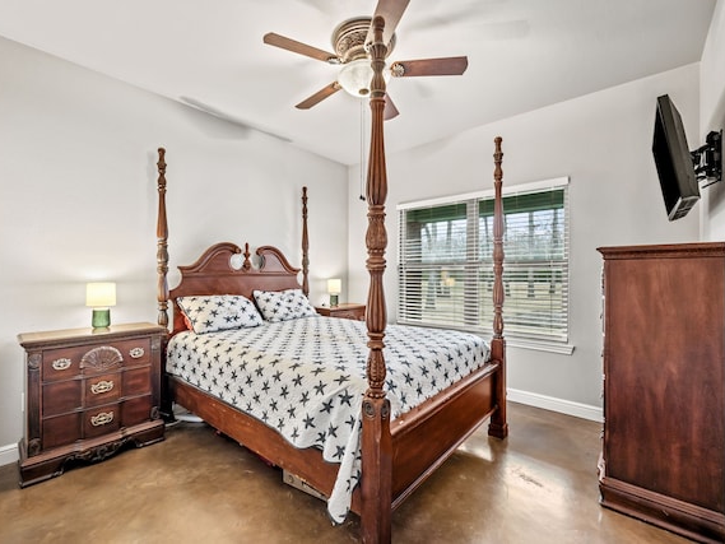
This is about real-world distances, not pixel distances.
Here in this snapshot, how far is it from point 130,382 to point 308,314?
1.80 meters

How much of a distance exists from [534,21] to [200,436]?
3705mm

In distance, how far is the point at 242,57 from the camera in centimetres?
264

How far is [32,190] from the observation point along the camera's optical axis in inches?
100

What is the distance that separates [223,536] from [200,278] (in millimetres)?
2278

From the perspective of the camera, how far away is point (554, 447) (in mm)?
2739

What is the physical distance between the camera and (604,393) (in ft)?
6.90

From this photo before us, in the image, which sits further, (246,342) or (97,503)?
(246,342)

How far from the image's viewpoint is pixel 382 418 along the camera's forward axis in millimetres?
1607

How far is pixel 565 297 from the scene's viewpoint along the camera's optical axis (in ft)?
11.2

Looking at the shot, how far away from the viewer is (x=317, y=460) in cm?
180

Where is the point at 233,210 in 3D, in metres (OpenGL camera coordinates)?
(-1.38, 0.65, -3.86)

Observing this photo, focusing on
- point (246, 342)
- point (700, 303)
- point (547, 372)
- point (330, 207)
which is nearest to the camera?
point (700, 303)

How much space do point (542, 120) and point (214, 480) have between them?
3975 mm

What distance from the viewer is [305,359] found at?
6.95 ft

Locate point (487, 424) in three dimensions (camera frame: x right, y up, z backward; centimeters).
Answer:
(105, -130, -315)

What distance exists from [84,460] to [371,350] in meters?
2.17

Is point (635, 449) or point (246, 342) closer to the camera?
point (635, 449)

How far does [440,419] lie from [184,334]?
2158mm

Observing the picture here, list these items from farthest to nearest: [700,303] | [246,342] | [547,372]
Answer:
[547,372], [246,342], [700,303]

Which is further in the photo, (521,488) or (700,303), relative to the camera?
(521,488)

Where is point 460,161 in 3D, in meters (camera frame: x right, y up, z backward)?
(1.08, 1.22, -4.09)

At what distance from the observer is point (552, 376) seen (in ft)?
11.4
